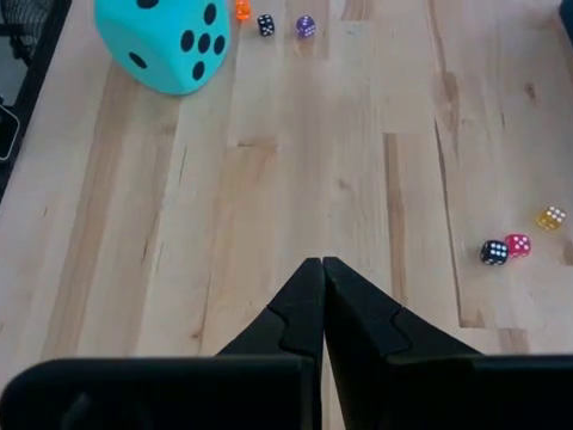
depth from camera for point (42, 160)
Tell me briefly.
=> Point (42, 160) sits about 13.3 inches away.
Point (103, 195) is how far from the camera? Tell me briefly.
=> Around 12.6 inches.
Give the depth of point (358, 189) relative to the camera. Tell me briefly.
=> Estimated at 12.0 inches.
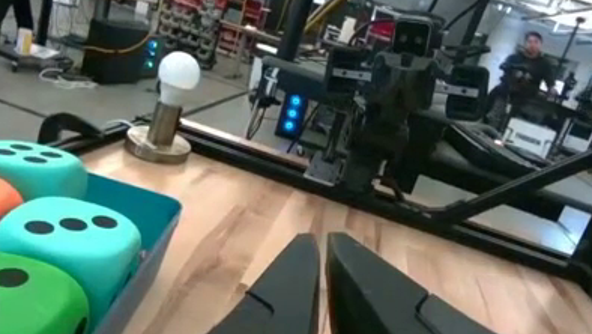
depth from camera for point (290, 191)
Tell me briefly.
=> Point (290, 191) sits about 29.3 inches away.
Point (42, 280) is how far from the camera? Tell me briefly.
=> Around 9.8 inches.
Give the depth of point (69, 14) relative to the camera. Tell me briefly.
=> Estimated at 177.5 inches.
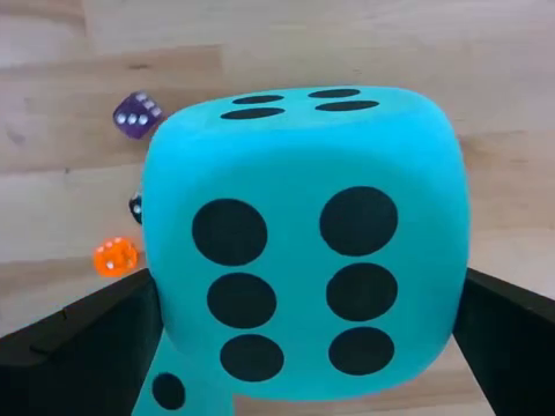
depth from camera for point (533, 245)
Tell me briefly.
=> Point (533, 245) sits about 7.1 inches away.
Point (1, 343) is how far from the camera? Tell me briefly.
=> Around 2.4 inches.
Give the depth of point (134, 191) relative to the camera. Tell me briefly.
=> Estimated at 6.6 inches.
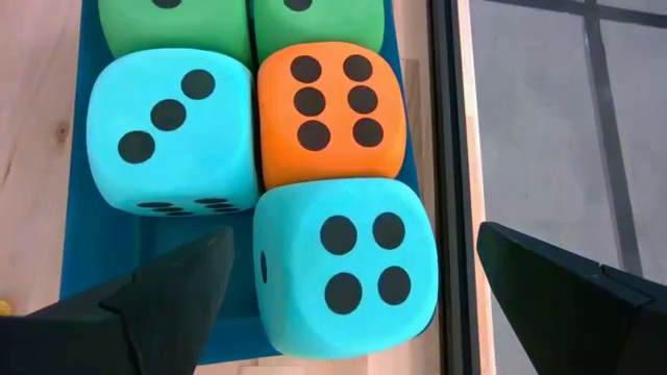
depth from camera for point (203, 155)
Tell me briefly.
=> Point (203, 155) sits about 6.5 inches away.
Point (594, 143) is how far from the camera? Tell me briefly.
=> Around 50.8 inches.
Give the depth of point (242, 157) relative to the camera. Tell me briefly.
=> Estimated at 6.7 inches.
